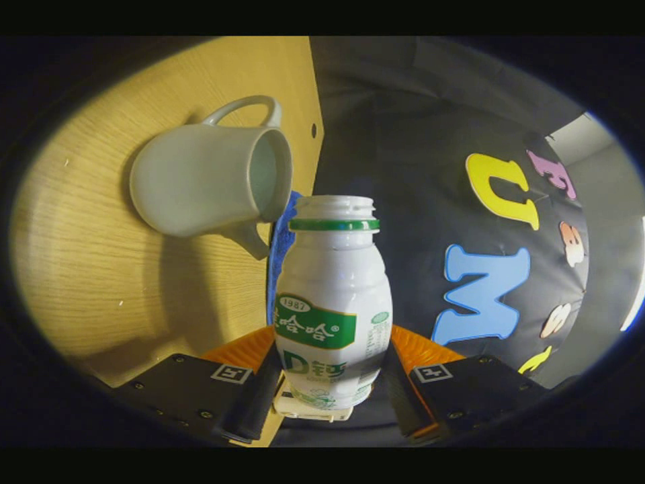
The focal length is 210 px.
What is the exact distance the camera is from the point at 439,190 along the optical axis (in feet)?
1.64

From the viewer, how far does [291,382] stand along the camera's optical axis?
0.325 ft

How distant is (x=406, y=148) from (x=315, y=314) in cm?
63.8

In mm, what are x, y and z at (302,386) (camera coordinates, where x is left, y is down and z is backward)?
(12, 99, -92)

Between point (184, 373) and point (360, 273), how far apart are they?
0.315 feet

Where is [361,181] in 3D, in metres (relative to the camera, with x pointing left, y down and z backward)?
(-0.106, -0.192, -0.532)

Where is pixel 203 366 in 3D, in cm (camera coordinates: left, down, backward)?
(5.5, 6.3, -6.2)

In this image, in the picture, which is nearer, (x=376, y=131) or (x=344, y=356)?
(x=344, y=356)

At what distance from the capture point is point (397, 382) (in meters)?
0.07

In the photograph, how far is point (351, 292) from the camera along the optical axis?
0.08 meters

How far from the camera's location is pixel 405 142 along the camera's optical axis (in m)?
0.53

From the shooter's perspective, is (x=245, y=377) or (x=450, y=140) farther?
(x=450, y=140)

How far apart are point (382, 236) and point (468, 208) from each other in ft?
1.00

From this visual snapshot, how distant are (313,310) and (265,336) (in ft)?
0.20

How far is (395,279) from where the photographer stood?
1.577 ft

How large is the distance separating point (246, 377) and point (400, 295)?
480 mm

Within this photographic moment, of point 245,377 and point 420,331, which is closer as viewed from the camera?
point 245,377

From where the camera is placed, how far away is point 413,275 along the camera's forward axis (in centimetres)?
47.7

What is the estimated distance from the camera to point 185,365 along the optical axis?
0.06 m

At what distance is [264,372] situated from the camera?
0.08 metres
